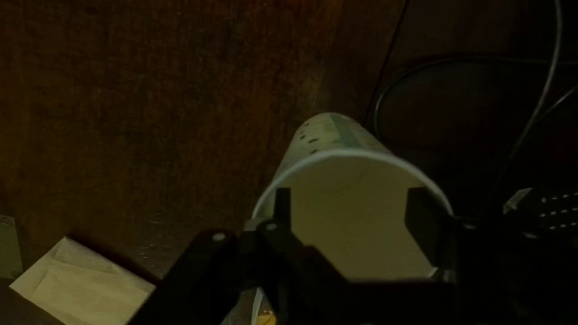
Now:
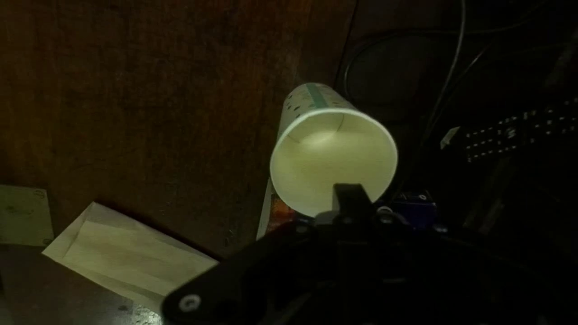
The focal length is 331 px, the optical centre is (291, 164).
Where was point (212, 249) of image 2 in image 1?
hidden
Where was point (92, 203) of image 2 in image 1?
[64, 238]
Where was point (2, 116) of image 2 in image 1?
out of view
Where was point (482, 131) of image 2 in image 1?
[565, 196]
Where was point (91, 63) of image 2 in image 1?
[64, 77]
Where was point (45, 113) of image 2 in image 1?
[12, 131]
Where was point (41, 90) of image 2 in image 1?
[7, 104]
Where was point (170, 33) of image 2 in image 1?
[159, 45]
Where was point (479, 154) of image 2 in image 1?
[558, 226]
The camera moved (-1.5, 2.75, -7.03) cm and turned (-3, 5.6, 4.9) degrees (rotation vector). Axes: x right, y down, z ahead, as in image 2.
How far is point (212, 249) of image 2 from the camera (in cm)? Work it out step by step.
In image 1: hidden, so can't triangulate
Estimated depth ≈ 40.1 cm
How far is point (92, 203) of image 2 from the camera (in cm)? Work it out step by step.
In image 1: (64, 238)
Lens distortion: small
Corrected for the turn = (64, 238) rotated by (3, -5.6, -4.9) degrees = (23, 247)
Disparity in x = 23 - 92 = -69 px
Pixels from centre = 23 - 291 = -268 px
Depth = (focal length · move right - pixels from centre · move ahead) / disparity = (331 · (-1.5) - (-268) · (-7.03)) / (-69) = (-496.5 - 1884.04) / (-69) = -2380.54 / (-69) = 34.5 cm
